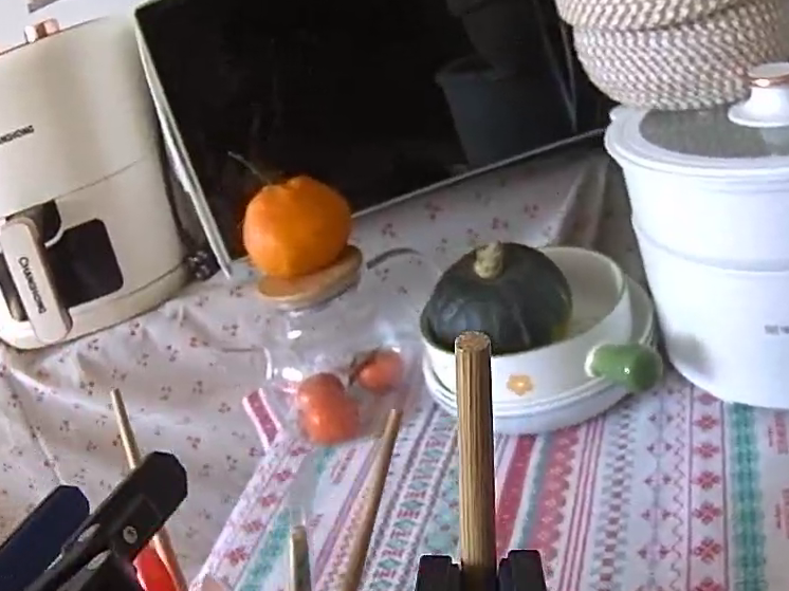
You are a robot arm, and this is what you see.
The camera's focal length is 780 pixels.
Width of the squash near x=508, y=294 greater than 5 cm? Yes
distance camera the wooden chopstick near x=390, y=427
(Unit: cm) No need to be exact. I'd say 57 cm.
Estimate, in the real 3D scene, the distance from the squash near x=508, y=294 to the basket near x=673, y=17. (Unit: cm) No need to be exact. That's roughly 22 cm.
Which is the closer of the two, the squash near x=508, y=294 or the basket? Looks like the basket.
